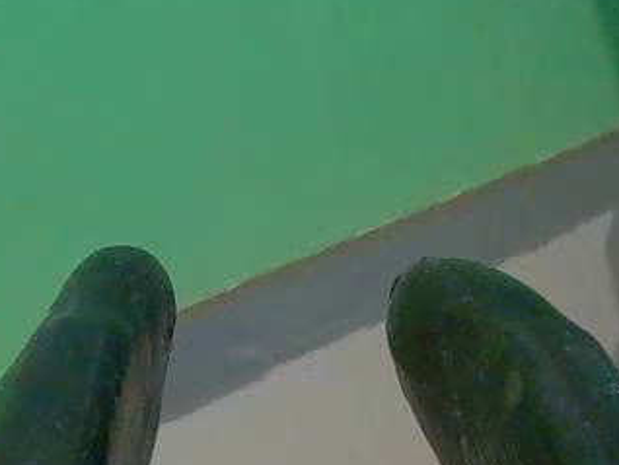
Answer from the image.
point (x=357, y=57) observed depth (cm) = 26.8
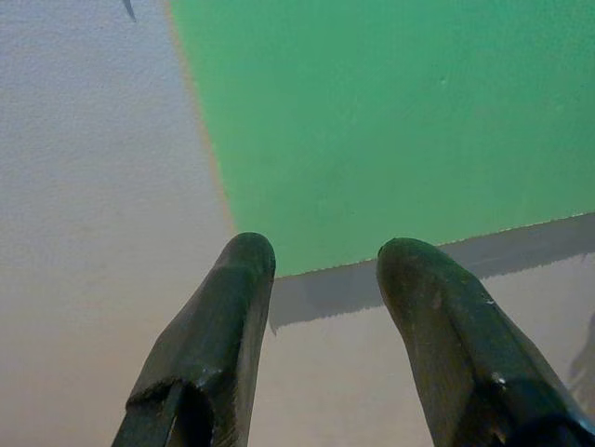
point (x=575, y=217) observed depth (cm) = 29.3
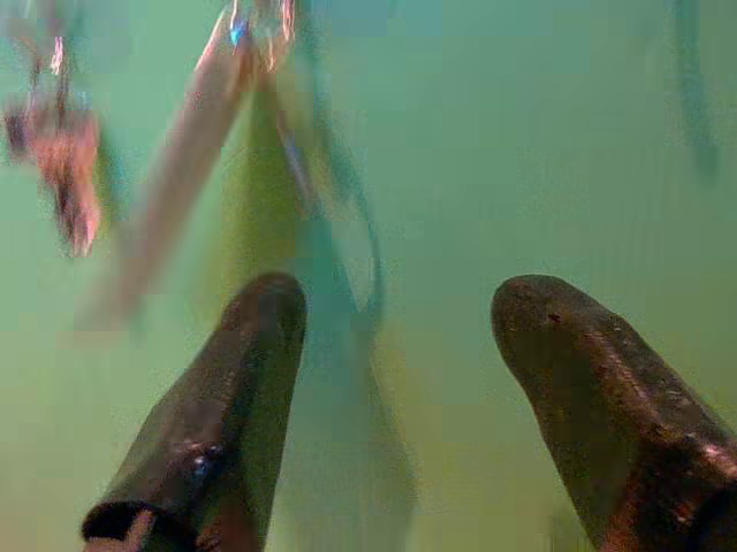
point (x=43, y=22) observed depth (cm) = 14.9
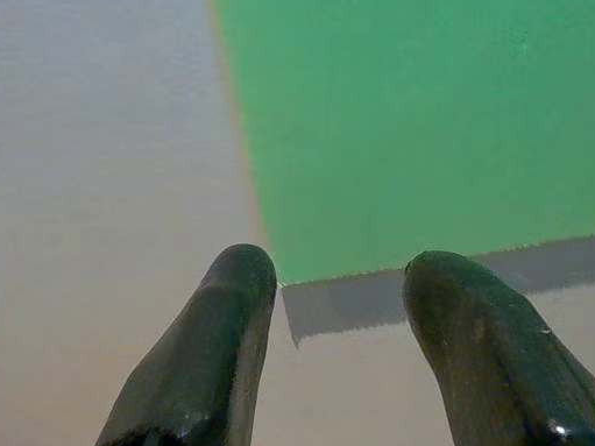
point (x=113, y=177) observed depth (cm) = 24.2
